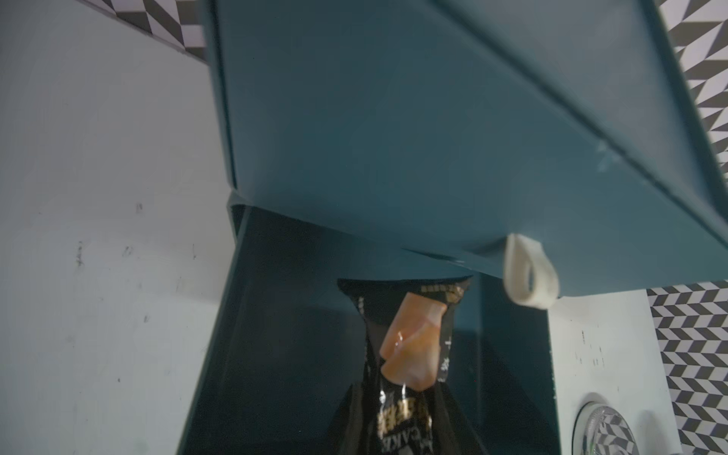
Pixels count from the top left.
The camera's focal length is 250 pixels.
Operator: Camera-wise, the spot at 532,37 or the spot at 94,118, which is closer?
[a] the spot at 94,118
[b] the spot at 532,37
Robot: b
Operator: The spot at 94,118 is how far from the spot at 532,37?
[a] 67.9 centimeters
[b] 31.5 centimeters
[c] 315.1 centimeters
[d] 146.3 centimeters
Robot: b
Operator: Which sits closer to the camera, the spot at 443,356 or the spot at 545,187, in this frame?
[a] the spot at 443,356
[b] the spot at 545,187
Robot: b
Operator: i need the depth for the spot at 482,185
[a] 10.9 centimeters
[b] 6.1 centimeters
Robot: b
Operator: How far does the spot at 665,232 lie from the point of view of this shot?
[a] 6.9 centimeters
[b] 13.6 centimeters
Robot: a
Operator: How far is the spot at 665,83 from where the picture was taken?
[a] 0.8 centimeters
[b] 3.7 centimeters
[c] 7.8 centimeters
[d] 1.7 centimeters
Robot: c
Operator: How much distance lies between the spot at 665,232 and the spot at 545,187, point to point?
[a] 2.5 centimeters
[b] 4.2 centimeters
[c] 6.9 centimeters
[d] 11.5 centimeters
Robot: b
